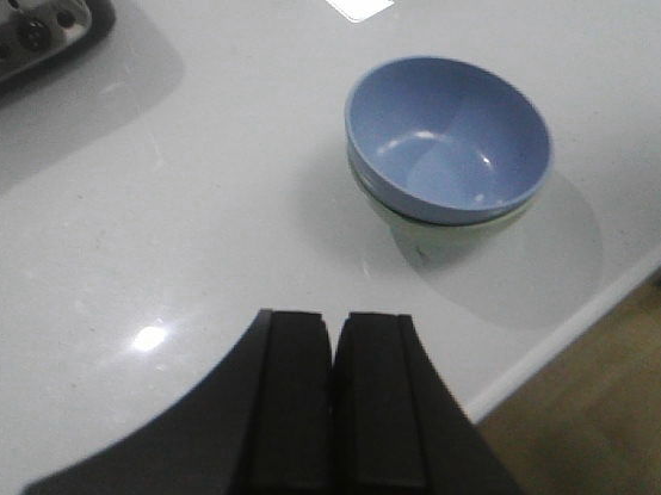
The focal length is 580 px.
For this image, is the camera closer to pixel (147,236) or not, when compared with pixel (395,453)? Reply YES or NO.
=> NO
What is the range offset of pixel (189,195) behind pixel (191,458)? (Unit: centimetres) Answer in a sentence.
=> Depth-wise, pixel (189,195) exceeds pixel (191,458) by 38.9 cm.
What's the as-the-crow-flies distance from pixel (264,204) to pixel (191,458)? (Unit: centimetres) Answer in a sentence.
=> The Euclidean distance from pixel (264,204) to pixel (191,458) measures 38.2 cm.
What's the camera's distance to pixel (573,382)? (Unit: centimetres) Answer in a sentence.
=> Relative to the camera, pixel (573,382) sits at a depth of 112.3 cm.
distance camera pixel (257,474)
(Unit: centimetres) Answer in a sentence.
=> From the lens, pixel (257,474) is about 7.5 cm away.
